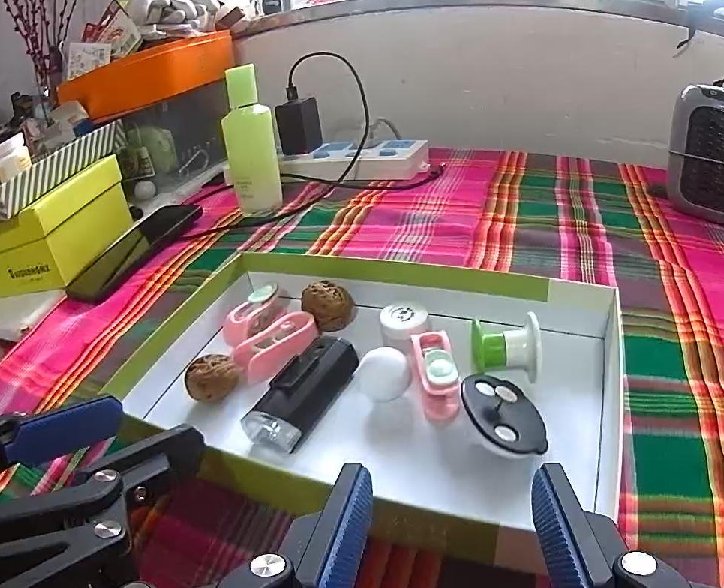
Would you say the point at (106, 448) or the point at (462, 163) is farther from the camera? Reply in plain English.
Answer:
That's the point at (462, 163).
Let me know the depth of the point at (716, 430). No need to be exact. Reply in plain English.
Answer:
Somewhere near 7 inches.
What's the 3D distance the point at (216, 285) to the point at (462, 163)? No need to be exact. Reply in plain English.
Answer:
13 inches
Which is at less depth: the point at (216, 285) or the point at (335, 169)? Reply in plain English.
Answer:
The point at (216, 285), by the look of it.
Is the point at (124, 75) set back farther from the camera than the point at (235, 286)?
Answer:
Yes.
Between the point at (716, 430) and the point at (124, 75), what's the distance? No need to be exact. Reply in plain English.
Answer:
Just about 29 inches.
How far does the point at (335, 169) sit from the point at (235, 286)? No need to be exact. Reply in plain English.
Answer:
I'd say 10 inches.
